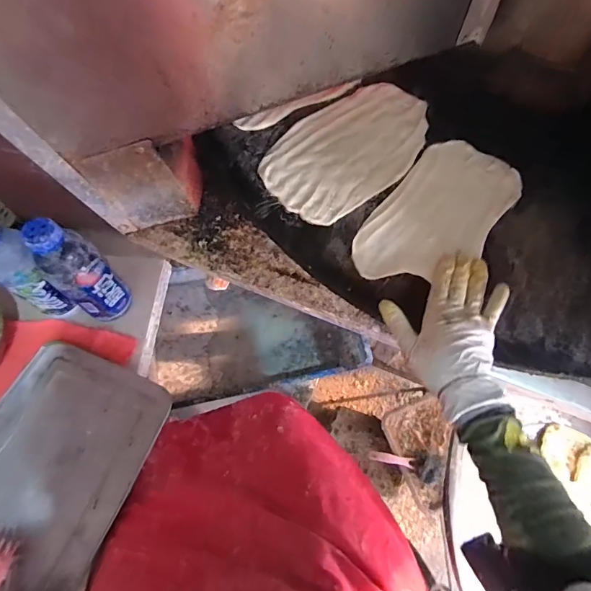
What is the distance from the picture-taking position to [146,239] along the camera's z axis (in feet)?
2.057

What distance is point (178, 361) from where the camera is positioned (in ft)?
3.013

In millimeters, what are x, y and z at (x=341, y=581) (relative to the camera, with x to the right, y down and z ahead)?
(50, 301, 433)

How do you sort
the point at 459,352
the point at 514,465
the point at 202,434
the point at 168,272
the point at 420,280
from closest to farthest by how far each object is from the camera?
the point at 514,465, the point at 459,352, the point at 420,280, the point at 202,434, the point at 168,272

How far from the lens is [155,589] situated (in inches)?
19.15

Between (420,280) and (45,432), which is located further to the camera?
(45,432)

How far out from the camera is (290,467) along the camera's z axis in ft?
1.845

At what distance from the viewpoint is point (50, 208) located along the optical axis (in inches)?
59.85

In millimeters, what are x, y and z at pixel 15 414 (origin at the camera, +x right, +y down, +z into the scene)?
(-398, 168, 600)

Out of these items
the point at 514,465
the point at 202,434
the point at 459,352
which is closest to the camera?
the point at 514,465

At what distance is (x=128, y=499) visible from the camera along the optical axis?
56.7 centimetres

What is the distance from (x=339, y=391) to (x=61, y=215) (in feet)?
3.991

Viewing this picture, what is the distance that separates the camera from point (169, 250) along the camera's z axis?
2.031 feet

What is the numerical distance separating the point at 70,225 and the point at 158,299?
1134 millimetres

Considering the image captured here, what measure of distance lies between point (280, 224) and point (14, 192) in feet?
4.384

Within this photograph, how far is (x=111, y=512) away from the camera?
0.544m

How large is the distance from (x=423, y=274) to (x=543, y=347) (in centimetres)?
16.5

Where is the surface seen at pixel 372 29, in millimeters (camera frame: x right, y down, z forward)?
(81, -278, 414)

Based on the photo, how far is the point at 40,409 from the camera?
0.602m

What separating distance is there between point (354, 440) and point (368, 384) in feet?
0.984

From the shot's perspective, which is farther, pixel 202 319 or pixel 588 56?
pixel 202 319

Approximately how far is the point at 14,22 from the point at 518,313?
1.854ft

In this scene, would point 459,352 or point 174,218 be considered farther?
point 174,218
